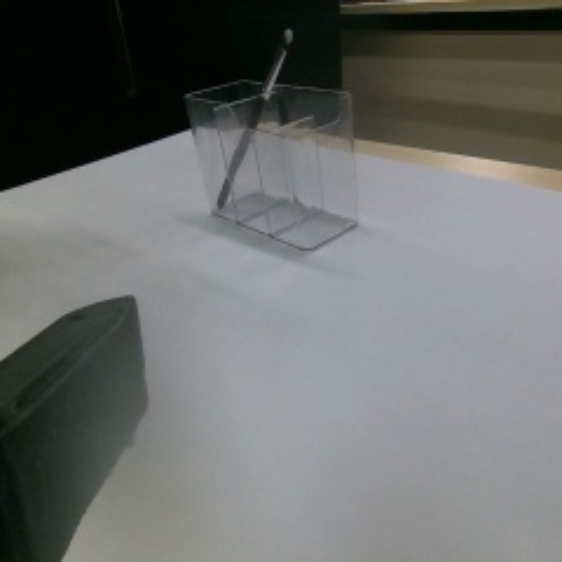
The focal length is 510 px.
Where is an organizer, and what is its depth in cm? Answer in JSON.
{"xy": [284, 181], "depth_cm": 34.6}
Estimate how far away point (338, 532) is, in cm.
18.3
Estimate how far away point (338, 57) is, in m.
1.393
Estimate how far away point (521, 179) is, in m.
0.504
